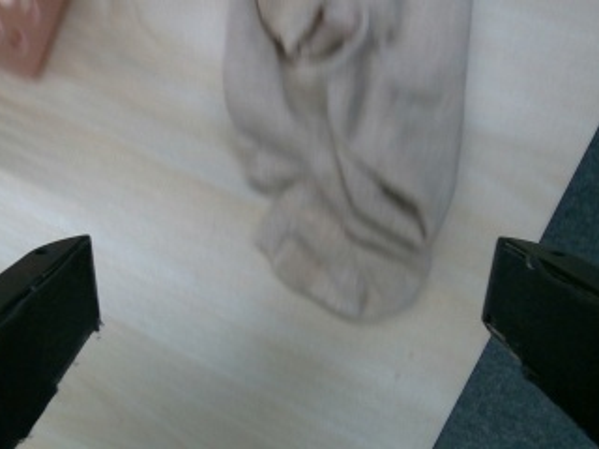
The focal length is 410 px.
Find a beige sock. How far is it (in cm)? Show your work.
Pixel: (345, 68)
Opposite edges: (242, 159), (455, 159)
Size in pixels = 455 - 242 = 213 px
True size ≈ 9.4 cm
Distance = focal length * true size / size in pixels = 410 * 9.4 / 213 = 18.1 cm
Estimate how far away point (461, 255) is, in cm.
17.8
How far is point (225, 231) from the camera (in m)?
0.19
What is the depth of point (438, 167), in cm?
17.8
